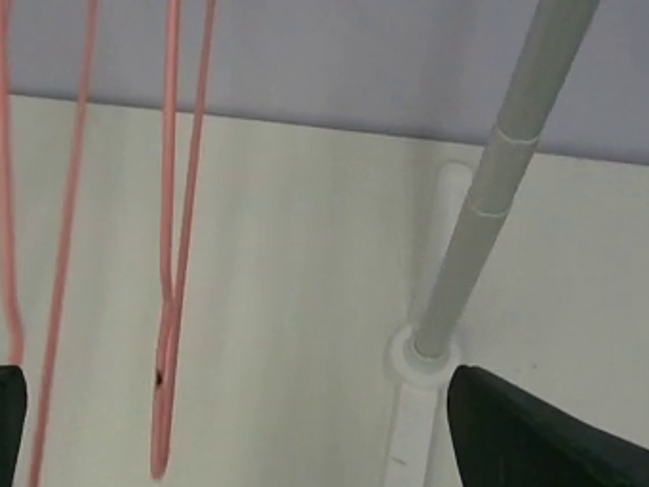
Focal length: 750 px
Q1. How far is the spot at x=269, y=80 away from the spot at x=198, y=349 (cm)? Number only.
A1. 24.9

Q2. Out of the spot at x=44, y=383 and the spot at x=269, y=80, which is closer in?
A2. spot at x=44, y=383

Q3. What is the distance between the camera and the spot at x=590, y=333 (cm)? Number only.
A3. 64.3

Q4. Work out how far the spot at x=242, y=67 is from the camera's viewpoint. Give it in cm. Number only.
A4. 66.4

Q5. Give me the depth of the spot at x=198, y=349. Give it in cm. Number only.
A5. 61.3

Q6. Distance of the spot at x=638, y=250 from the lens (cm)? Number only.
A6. 68.4

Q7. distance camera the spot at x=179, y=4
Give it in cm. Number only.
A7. 59.3

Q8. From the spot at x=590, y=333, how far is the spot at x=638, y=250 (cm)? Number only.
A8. 9.6

